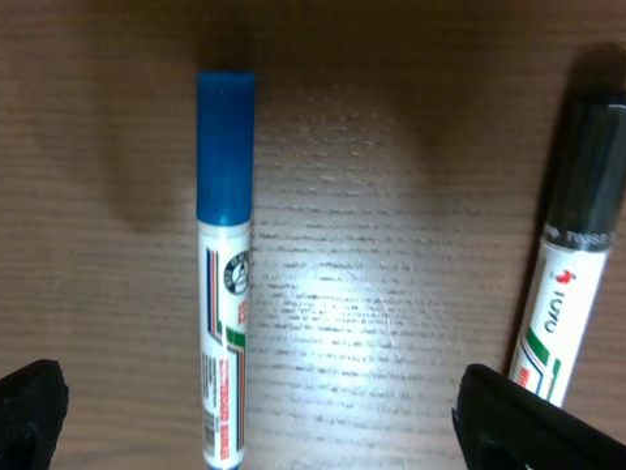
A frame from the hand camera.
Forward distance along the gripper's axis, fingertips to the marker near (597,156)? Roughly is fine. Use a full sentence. Ignoring sideways offset, the marker near (597,156) is ahead of the fingertips along the tool axis by 1 in.
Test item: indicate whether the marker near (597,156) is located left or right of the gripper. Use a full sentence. In the photo, the marker near (597,156) is found to the right of the gripper.
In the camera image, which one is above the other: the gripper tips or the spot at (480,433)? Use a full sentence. In the camera image, the gripper tips are above the spot at (480,433).
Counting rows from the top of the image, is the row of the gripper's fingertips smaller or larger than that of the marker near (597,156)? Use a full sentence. The row number is larger for the gripper's fingertips.
